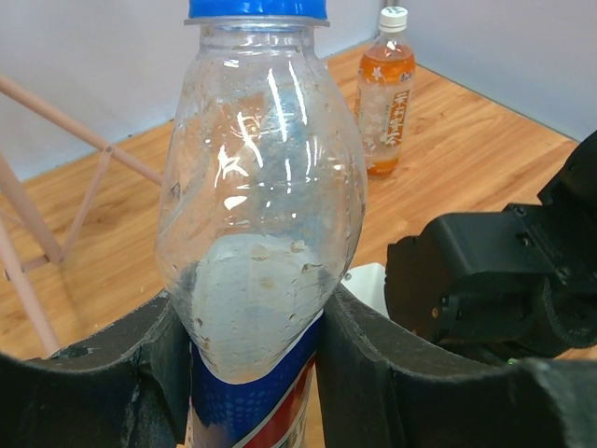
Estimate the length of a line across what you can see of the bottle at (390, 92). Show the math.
True size ≈ 6.5 cm
Endpoints: (358, 87), (409, 95)
Size in the image = √((409 − 358)² + (95 − 87)²) = 52 px
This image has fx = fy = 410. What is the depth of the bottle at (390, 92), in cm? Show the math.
Depth = focal length × true size / size in the image = 410 × 6.5 / 52 = 51.2 cm
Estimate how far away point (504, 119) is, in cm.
68.2
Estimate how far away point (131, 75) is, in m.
0.649
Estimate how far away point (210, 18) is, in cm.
8.2
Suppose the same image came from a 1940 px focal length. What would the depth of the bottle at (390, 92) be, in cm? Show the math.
Depth = focal length × true size / size in the image = 1940 × 6.5 / 52 = 242.5 cm
